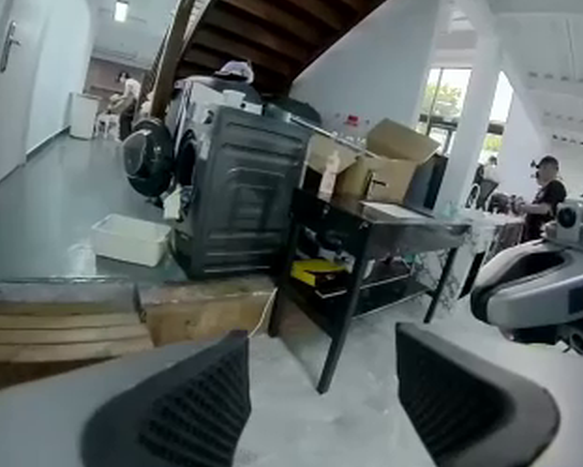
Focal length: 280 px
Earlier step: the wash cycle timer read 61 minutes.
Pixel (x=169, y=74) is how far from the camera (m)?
Close to 2.52m.
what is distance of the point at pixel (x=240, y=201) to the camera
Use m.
1.38m, roughly.
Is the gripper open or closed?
It is open.
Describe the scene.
An indoor space with a grey floor holds a dark front-loading washing machine with its door open, beneath a staircase. Beside it is a black table with an open cardboard box and a bottle on top, and a white basket sits on the floor to the left. A few people are in the background, and part of a white and black machine shows at the right edge.
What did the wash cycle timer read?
61 minutes
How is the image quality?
The image is somewhat soft and blurry, with bright daylight coming through the windows at the right.
